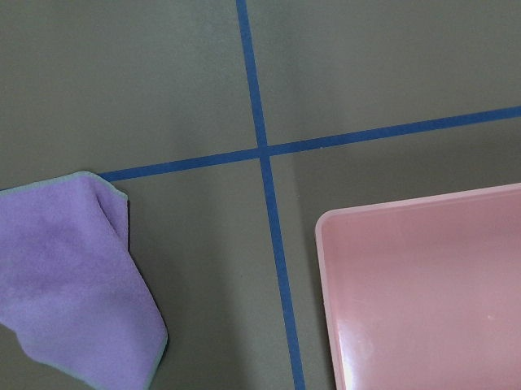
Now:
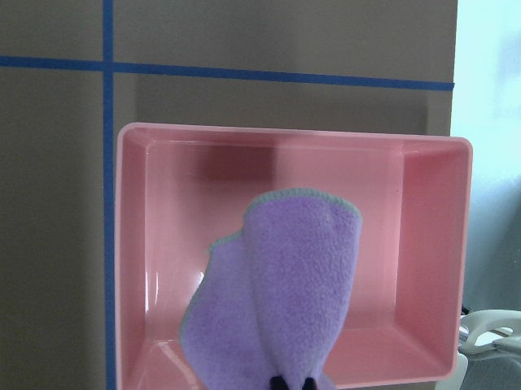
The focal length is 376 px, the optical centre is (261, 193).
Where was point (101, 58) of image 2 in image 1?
[256, 145]
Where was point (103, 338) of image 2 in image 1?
out of view
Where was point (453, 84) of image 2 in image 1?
out of view
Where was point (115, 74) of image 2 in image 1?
[271, 158]
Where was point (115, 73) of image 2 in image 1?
[271, 157]
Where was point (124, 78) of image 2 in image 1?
[281, 160]
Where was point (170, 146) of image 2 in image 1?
[340, 222]
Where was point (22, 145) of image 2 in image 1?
[193, 247]
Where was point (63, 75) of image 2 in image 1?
[223, 169]
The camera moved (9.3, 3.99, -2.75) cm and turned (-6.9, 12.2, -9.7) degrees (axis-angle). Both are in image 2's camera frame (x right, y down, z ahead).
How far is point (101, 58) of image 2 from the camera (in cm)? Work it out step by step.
Match in image 1: (256, 145)
Lens distortion: small
Corrected for the turn = (256, 145) rotated by (6.9, -12.2, 9.7) degrees = (186, 89)
Parallax in x = 186 − 101 = 85 px
Pixels from centre = 186 − 261 = -75 px
Depth = (focal length × move right − pixels from centre × move ahead) ÷ parallax = (376 × 9.3 − (-75) × (-2.75)) ÷ 85 = (3496.8 − 206.25) ÷ 85 = 3290.55 ÷ 85 = 38.7 cm
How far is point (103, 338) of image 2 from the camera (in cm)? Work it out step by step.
Match in image 1: out of view, so can't triangulate
Estimated depth ≈ 41.0 cm
